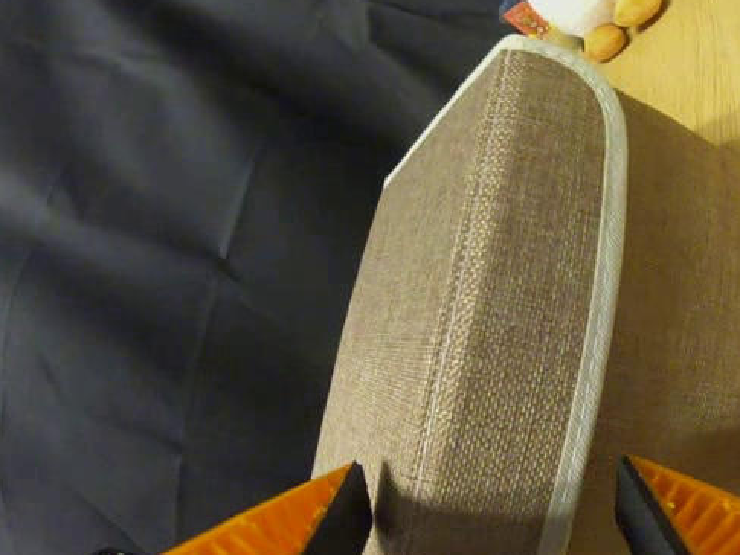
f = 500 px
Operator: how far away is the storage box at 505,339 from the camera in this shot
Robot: Measured from the camera, the storage box at 505,339 is 13.6 cm away.
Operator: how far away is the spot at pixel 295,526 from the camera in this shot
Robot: Measured from the camera, the spot at pixel 295,526 is 11.2 cm away.
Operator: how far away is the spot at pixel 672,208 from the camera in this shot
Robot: Measured from the camera, the spot at pixel 672,208 is 17.1 cm away.
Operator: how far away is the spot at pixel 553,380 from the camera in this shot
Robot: Measured from the camera, the spot at pixel 553,380 is 13.7 cm away.
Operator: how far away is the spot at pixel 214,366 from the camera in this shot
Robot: Measured from the camera, the spot at pixel 214,366 is 78.9 cm away.
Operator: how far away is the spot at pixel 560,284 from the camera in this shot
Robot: Measured from the camera, the spot at pixel 560,284 is 14.2 cm away.
